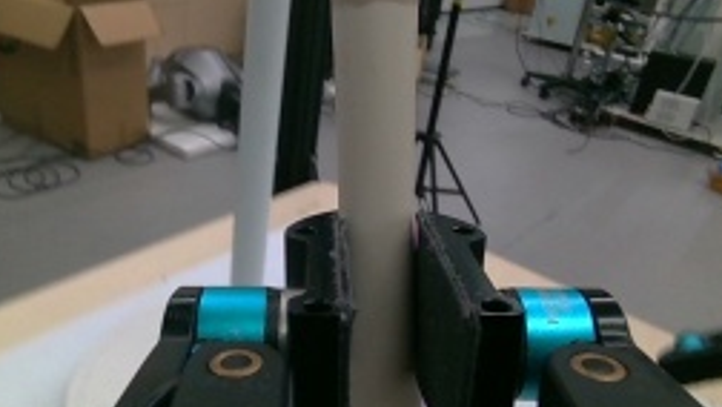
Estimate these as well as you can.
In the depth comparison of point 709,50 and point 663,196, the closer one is point 663,196.
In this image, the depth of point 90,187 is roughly 200 centimetres.
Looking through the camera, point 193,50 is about 260 centimetres away.
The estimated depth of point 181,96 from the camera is 250 centimetres.
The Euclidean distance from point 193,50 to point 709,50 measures 268 centimetres.
